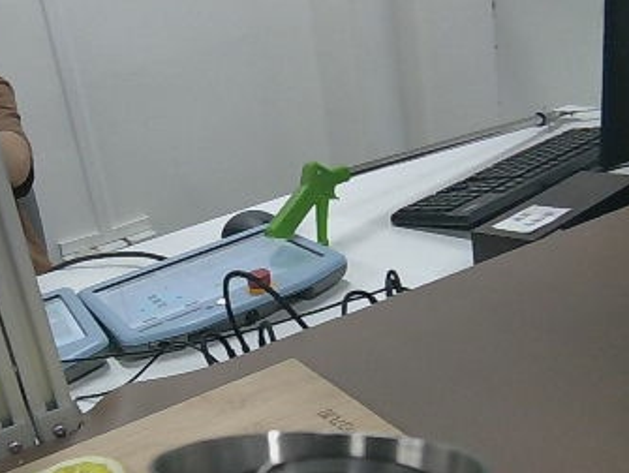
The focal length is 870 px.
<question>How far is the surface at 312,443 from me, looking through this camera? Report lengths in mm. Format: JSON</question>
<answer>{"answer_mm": 170}</answer>
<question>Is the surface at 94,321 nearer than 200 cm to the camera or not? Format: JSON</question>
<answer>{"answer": true}</answer>
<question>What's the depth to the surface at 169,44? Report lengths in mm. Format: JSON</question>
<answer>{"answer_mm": 2643}</answer>
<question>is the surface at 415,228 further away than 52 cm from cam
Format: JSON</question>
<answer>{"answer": true}</answer>
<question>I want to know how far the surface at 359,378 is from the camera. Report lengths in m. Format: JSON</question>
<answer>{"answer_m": 0.639}</answer>
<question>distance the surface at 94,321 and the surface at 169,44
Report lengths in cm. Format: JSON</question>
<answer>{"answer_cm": 178.1}</answer>
